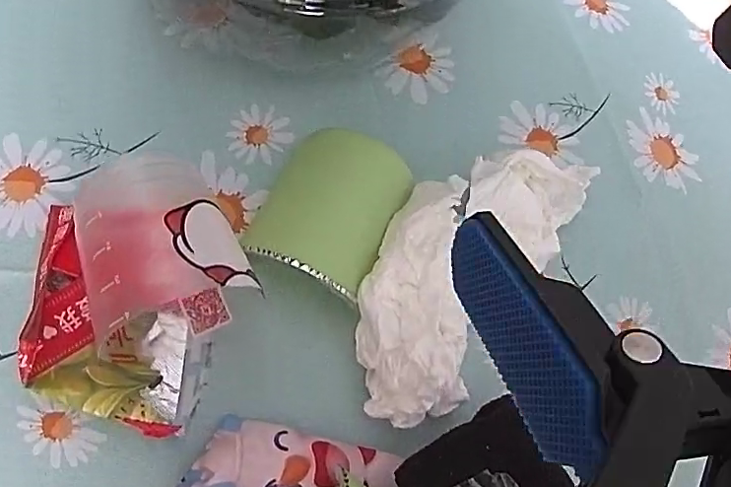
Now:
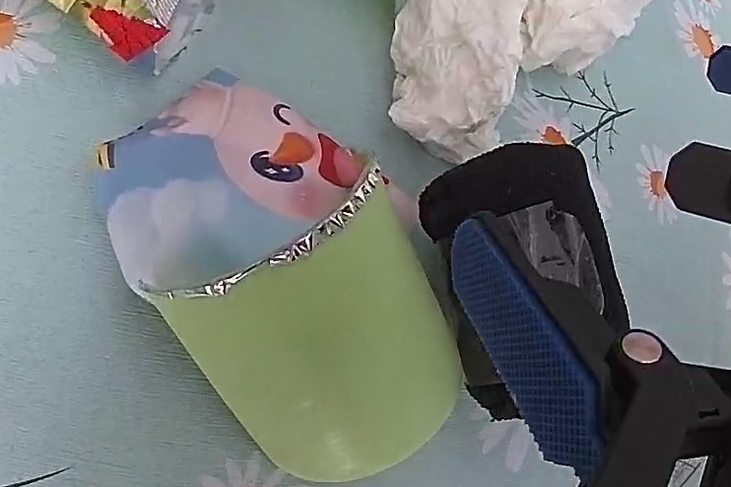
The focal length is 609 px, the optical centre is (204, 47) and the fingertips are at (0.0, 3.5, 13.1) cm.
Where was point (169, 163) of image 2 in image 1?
out of view
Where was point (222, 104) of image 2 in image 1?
[235, 451]
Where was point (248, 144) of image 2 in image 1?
[260, 478]
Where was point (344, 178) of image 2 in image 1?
[335, 481]
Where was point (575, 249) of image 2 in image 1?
out of view
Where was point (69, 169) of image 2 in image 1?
out of view
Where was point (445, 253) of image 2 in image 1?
out of view
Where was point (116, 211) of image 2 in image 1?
out of view
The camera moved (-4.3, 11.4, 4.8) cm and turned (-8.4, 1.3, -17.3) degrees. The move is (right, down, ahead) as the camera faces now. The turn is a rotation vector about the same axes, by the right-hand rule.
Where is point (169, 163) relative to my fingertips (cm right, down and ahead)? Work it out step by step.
In image 1: out of view, so can't triangulate
Depth: about 16.4 cm
Right of the camera = (x - centre x) * depth / focal length = (169 - 204) * 16.4 / 609 = -0.9 cm
Down from the camera = (y - centre y) * depth / focal length = (163 - 47) * 16.4 / 609 = 3.1 cm
From the fingertips = (right, down, depth) - fingertips = (-0.9, 3.1, 16.4) - (0.0, 3.5, 13.1) = (-0.9, -0.4, 3.3) cm
Would the fingertips close on that exact spot? no
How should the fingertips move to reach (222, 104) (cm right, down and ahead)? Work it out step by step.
In image 1: (235, 451)
Lens distortion: too large to triangulate
Depth: about 18.5 cm
Right of the camera = (x - centre x) * depth / focal length = (222 - 204) * 18.5 / 609 = 0.5 cm
Down from the camera = (y - centre y) * depth / focal length = (104 - 47) * 18.5 / 609 = 1.7 cm
From the fingertips = (right, down, depth) - fingertips = (0.5, 1.7, 18.5) - (0.0, 3.5, 13.1) = (0.5, -1.8, 5.4) cm
Would the fingertips close on that exact spot? no
